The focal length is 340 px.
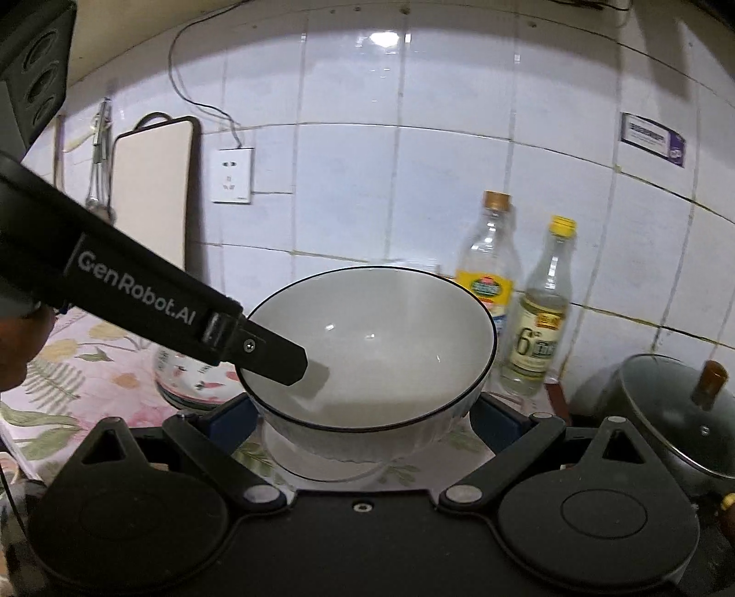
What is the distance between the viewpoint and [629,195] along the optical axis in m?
0.337

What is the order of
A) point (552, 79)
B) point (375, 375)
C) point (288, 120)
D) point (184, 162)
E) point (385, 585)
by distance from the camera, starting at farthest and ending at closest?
1. point (184, 162)
2. point (288, 120)
3. point (552, 79)
4. point (375, 375)
5. point (385, 585)

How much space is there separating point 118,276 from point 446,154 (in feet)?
1.412

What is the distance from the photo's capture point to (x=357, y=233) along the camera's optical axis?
490 mm

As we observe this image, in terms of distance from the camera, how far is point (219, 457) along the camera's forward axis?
6.7cm

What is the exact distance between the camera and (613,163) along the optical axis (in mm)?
330

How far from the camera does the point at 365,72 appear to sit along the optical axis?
0.386m

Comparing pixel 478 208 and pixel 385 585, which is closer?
pixel 385 585

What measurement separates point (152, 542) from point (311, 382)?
0.429 ft

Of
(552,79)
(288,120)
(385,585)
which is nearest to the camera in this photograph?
(385,585)

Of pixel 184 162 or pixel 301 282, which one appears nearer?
pixel 301 282

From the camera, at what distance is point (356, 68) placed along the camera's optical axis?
1.268 ft

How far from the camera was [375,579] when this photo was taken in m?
0.039

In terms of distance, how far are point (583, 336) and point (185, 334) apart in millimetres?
516

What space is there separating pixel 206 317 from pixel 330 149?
1.413 ft

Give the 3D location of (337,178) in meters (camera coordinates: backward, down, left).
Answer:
(-0.464, -0.202, 0.034)

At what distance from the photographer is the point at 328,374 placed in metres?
0.175

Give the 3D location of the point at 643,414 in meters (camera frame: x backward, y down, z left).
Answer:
(-0.248, 0.097, -0.284)

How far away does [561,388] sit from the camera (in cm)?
45.3

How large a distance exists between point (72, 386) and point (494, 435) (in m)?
0.540

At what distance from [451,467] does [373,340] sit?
0.218 metres

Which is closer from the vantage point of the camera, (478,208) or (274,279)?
(478,208)

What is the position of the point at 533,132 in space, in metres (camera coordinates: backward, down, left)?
(-0.355, -0.241, -0.223)
